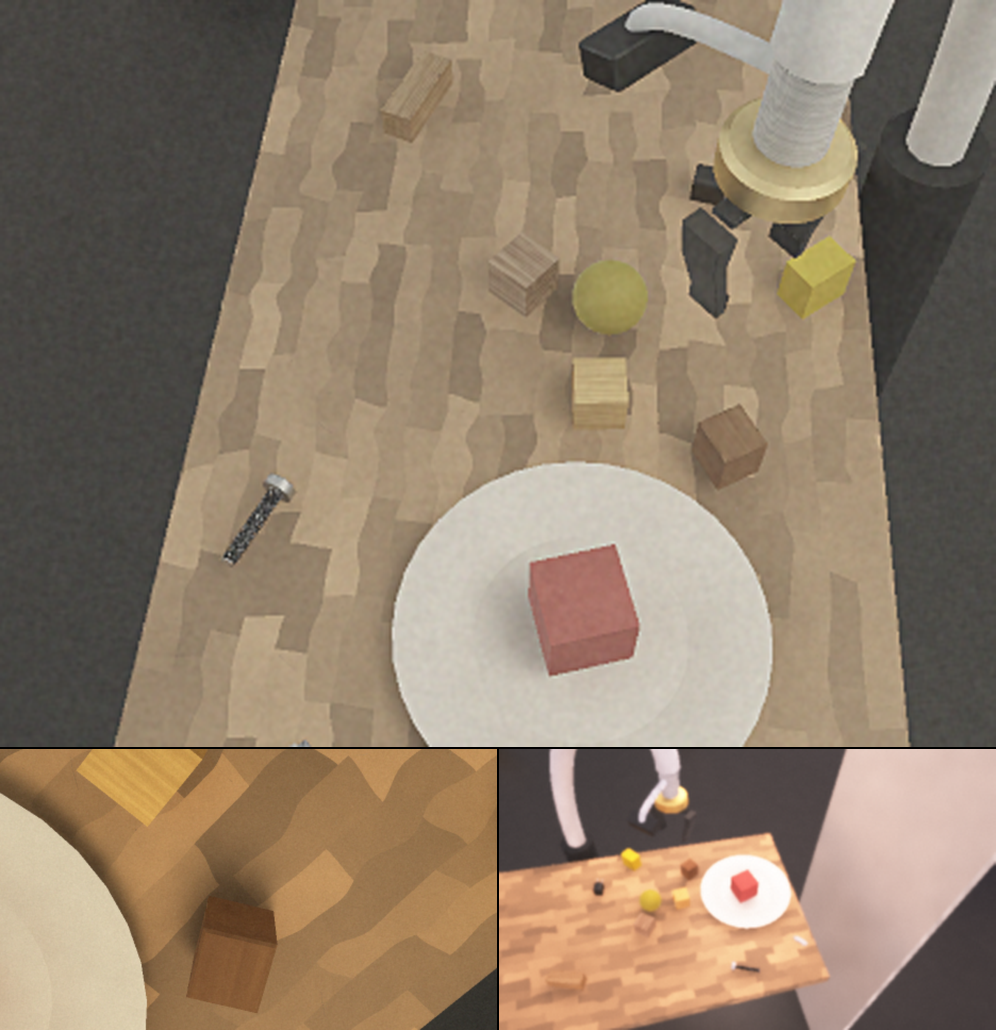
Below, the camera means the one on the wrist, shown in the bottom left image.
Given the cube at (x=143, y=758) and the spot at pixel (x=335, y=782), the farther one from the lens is the spot at pixel (x=335, y=782).
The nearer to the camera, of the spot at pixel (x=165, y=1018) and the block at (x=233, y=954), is the block at (x=233, y=954).
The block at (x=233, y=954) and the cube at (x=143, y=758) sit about nine centimetres from each other.
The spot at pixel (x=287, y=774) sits twenty-nine centimetres from the camera.
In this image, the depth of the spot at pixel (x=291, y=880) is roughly thirty centimetres.
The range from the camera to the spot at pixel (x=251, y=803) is twenty-nine centimetres.
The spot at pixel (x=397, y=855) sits thirty centimetres from the camera.
